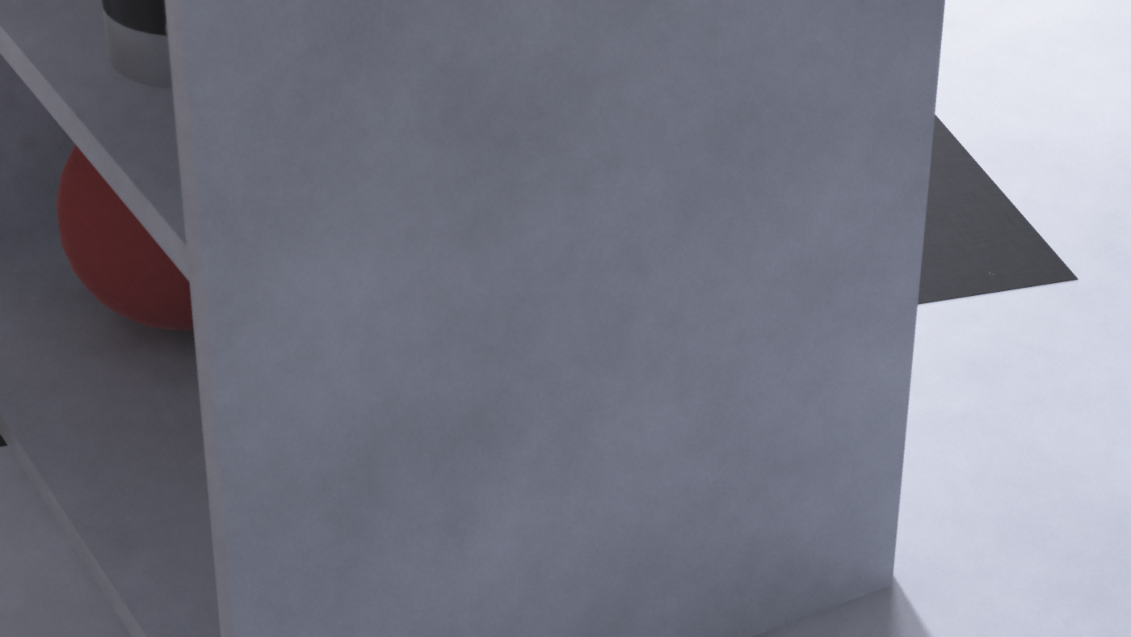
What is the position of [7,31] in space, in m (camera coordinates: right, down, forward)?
(-0.148, -0.076, 0.680)

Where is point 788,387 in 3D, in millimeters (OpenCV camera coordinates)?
(60, 19, 691)

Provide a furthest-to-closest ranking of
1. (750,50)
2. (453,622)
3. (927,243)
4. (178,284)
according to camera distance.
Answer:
(927,243)
(178,284)
(453,622)
(750,50)

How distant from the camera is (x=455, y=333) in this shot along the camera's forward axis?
24.58 inches

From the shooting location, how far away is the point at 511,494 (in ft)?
2.163

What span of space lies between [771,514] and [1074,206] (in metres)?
0.280

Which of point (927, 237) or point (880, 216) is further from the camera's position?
point (927, 237)

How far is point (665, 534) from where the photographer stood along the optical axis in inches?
27.36

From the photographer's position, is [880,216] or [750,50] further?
[880,216]

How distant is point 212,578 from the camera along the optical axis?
73.9 centimetres

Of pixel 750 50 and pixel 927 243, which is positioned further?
pixel 927 243

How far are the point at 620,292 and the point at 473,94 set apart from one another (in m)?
0.077

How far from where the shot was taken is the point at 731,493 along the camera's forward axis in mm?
700

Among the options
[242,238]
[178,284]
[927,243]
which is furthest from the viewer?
[927,243]

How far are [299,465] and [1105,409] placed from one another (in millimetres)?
319

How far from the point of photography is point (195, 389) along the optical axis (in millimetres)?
821

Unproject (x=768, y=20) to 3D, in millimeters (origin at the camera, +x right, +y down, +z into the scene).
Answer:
(49, -73, 626)

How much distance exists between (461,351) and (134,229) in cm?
21.1

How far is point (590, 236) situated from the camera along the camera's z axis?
0.631 meters

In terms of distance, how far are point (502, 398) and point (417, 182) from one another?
0.071 meters

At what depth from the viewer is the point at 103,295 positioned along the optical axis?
825mm

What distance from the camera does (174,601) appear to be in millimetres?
730

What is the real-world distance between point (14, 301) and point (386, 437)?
0.277m
